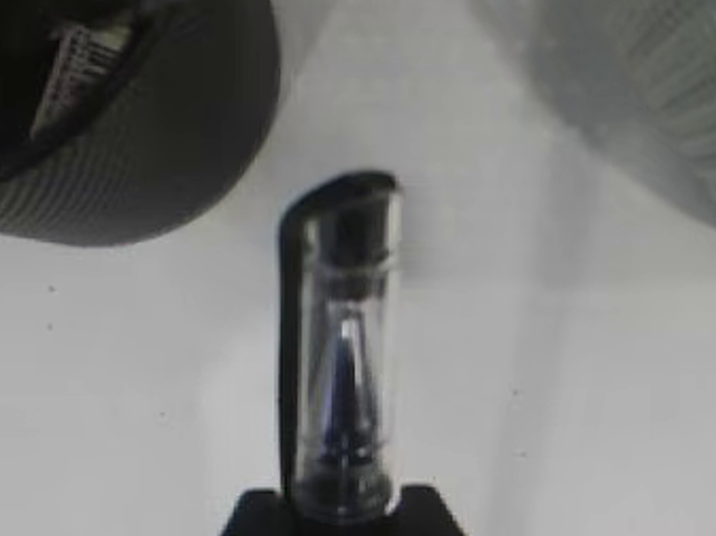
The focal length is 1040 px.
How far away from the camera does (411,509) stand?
109mm

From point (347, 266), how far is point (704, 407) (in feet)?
0.459

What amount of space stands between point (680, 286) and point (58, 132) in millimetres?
142

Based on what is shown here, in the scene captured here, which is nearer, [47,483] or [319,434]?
[319,434]

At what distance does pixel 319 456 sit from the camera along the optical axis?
0.351 feet

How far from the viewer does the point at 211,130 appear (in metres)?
0.175

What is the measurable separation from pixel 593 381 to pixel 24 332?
0.399 ft

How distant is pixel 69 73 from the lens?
209 mm

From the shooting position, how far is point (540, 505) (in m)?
0.219

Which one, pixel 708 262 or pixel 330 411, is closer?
pixel 330 411

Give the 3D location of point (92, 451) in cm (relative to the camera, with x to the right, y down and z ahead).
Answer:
(-5.7, 4.0, 22.3)

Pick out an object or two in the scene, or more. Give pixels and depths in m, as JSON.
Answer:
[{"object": "pen", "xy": [343, 362], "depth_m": 0.105}]

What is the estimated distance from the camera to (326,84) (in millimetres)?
221

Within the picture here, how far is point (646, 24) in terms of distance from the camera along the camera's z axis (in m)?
0.163

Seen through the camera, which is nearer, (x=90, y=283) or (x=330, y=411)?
(x=330, y=411)

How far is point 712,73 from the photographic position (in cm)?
14.7

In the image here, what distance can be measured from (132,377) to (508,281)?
0.271 feet

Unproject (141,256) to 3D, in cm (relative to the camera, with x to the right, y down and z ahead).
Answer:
(-4.6, -0.2, 22.3)
